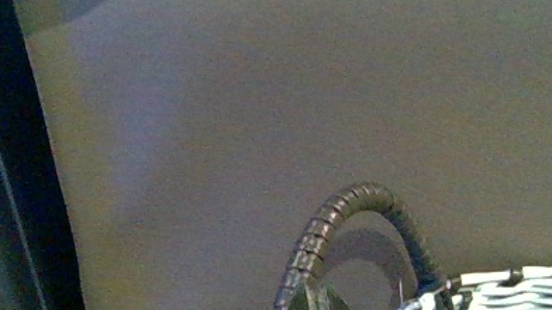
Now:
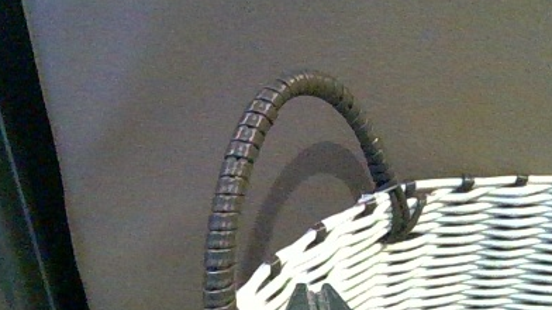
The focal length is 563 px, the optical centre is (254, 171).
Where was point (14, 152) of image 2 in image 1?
[26, 233]
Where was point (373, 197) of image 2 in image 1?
[419, 303]
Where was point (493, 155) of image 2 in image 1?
[540, 242]
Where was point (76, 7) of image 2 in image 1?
[95, 93]
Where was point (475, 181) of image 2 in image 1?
[523, 273]
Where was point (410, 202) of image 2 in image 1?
[455, 299]
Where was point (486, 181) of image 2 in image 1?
[535, 272]
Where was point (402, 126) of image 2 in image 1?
[443, 213]
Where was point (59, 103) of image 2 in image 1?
[75, 186]
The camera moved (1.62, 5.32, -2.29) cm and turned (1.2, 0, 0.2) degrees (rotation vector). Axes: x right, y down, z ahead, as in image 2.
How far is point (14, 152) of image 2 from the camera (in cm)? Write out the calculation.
Same point in image 1: (26, 233)
Lens distortion: small
Corrected for the turn = (26, 233) rotated by (-1.2, 0, -0.2) degrees = (26, 246)
Shift in y = 246 − 152 = 94 px
Pixels from centre = 246 − 171 = 75 px
Depth = (focal length × move down − pixels from centre × move ahead) ÷ shift = (563 × 5.32 − 75 × (-2.29)) ÷ 94 = (2995.16 − (-171.75)) ÷ 94 = 3166.91 ÷ 94 = 33.7 cm
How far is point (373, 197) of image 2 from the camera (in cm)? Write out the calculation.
Same point in image 1: (419, 303)
Lens distortion: small
Corrected for the turn = (419, 303) rotated by (-1.2, 0, -0.2) degrees = (420, 315)
Shift in y = 315 − 197 = 118 px
Pixels from centre = 315 − 171 = 144 px
Depth = (focal length × move down − pixels from centre × move ahead) ÷ shift = (563 × 5.32 − 144 × (-2.29)) ÷ 118 = (2995.16 − (-329.76)) ÷ 118 = 3324.92 ÷ 118 = 28.2 cm
